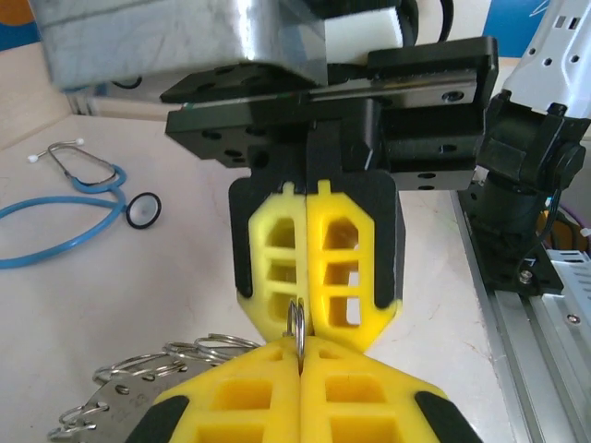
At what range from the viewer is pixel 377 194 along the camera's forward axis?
9.8 centimetres

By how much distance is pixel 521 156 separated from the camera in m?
0.33

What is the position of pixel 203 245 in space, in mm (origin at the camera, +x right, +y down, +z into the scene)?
(-101, 27, 398)

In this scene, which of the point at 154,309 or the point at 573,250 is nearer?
the point at 154,309

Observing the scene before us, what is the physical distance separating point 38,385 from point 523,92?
18.28 inches

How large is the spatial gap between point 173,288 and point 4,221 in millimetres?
258

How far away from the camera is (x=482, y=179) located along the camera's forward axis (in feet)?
1.59

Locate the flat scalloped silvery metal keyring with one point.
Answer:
[111, 403]

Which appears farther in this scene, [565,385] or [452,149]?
[565,385]

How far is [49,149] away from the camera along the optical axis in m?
0.57

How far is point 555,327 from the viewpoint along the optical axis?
0.31 metres

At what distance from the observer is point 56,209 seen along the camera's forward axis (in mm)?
454

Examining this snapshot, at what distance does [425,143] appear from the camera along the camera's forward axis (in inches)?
4.69

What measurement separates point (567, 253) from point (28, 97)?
87.8cm

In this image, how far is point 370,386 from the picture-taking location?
7.1 centimetres

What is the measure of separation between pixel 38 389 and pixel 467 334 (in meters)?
0.34

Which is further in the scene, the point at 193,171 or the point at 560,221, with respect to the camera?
the point at 193,171

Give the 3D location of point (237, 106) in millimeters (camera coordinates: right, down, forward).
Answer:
(-18, -36, 114)
